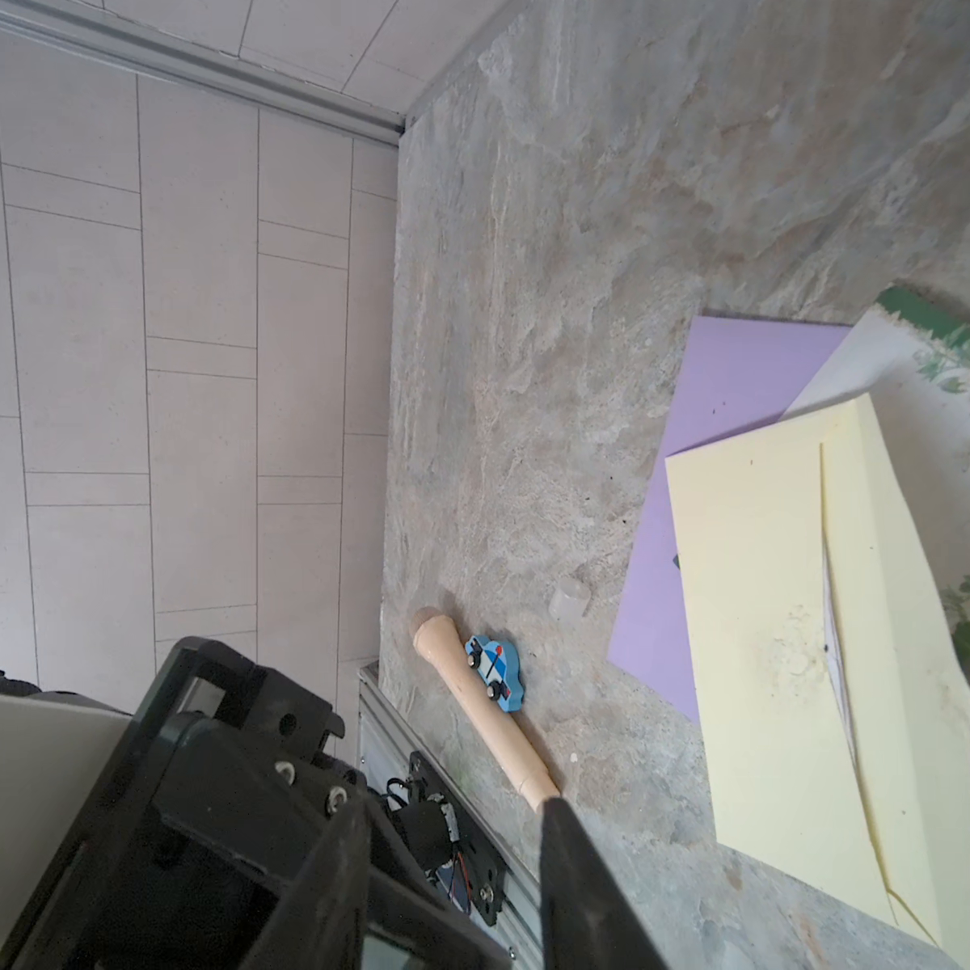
1. With a left-right mirroring error, which side of the gripper would the yellow envelope show up on in the camera image, left or right?
Left.
2. On which side should I place a label so it sits over the yellow envelope, left or right?
Right.
